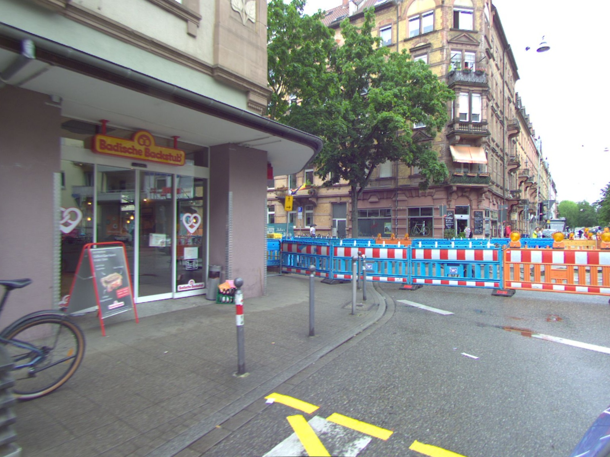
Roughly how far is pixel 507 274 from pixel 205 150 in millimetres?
9880

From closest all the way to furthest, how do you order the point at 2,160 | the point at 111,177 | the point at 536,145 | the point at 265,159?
the point at 2,160 < the point at 265,159 < the point at 111,177 < the point at 536,145

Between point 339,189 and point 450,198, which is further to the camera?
point 339,189

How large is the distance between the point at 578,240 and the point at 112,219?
75.2 ft

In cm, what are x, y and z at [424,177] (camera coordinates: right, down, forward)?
(766, -315, 2409)

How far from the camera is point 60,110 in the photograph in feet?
17.8

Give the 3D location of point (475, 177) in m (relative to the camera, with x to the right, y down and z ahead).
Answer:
(11.99, -3.45, 26.27)

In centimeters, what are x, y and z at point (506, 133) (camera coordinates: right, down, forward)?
(1922, -879, 3574)

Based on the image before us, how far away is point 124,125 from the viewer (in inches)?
243

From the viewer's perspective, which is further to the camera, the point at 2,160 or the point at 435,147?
the point at 435,147

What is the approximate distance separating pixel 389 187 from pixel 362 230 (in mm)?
4052

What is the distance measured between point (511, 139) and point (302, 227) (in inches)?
934

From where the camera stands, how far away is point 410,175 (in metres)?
28.2

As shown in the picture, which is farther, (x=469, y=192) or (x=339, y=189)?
(x=339, y=189)

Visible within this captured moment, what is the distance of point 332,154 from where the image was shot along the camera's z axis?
23484 mm

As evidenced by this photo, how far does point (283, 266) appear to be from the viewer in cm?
1191

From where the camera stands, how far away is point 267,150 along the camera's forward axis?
8.05 metres

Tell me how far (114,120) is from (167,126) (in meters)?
0.77

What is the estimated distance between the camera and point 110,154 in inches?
238

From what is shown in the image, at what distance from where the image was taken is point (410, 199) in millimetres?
28408

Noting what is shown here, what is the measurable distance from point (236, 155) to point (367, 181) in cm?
1845

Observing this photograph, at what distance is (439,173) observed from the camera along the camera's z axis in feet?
75.5

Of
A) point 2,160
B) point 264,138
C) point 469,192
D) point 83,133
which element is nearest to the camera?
point 2,160
